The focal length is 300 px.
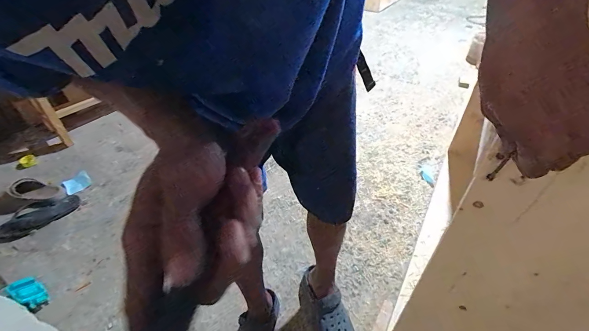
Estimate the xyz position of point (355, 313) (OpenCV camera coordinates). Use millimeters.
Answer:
(193, 465, 950)

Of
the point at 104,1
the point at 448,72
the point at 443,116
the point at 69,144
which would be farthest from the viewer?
the point at 448,72

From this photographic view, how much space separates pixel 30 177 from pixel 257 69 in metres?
1.551

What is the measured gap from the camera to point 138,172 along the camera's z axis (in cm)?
140.9

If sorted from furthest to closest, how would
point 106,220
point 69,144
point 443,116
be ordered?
point 443,116 > point 69,144 > point 106,220

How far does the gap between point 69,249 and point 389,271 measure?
1.134 meters

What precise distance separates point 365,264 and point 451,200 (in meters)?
0.418

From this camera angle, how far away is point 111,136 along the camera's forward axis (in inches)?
60.93

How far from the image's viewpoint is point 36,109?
4.892ft

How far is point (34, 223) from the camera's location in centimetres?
121.4

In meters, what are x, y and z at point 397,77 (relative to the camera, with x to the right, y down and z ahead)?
(0.739, -0.630, 2.142)

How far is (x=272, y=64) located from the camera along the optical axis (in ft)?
0.874

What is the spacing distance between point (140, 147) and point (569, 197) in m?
1.569

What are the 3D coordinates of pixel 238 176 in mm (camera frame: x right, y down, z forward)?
(-40, 8, 220)

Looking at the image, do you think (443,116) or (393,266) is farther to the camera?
(443,116)

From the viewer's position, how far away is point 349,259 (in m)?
1.094

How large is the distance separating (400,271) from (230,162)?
995 mm

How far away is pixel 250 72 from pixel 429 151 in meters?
1.422

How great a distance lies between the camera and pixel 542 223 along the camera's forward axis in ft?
1.076

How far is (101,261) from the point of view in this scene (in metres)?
1.100

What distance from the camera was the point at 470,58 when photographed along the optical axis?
7.532 ft

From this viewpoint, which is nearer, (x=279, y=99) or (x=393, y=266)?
(x=279, y=99)
